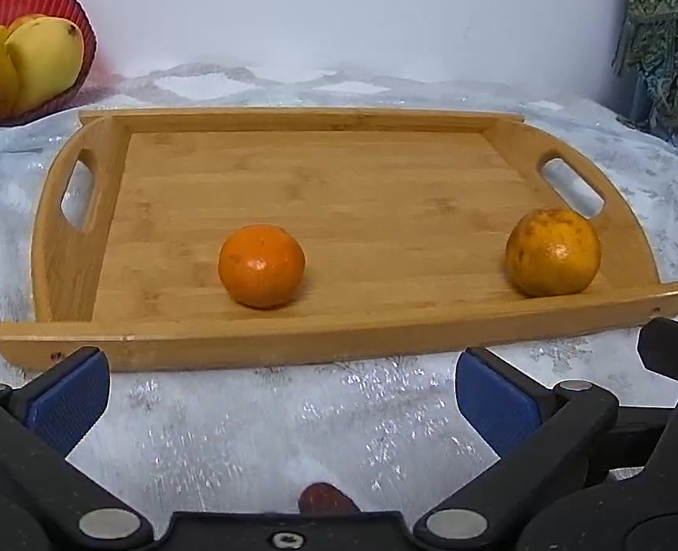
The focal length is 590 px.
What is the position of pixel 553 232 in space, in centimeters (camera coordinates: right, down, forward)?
(11.4, -2.1, 30.0)

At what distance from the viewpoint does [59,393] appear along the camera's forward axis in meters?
0.108

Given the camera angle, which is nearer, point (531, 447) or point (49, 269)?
point (531, 447)

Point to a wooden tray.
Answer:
(314, 161)

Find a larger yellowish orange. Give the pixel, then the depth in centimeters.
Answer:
[553, 251], 29.7 centimeters

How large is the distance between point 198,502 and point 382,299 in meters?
0.145

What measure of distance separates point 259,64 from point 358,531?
699 millimetres

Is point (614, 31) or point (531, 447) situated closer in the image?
point (531, 447)

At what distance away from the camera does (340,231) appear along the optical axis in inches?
14.20

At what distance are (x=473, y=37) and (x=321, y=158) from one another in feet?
1.369

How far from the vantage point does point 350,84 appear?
2.130 feet

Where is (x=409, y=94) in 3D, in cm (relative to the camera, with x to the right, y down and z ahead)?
(7.9, -19.7, 62.5)

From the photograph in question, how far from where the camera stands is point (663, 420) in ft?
0.300

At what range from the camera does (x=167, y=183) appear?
1.269 ft

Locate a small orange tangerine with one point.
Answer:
(262, 264)

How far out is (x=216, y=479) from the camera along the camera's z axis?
23.0 centimetres

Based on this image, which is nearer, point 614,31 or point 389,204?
point 389,204

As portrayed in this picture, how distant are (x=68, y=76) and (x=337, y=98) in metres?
0.269

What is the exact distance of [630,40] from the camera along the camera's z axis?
684 mm

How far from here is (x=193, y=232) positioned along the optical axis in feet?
1.129
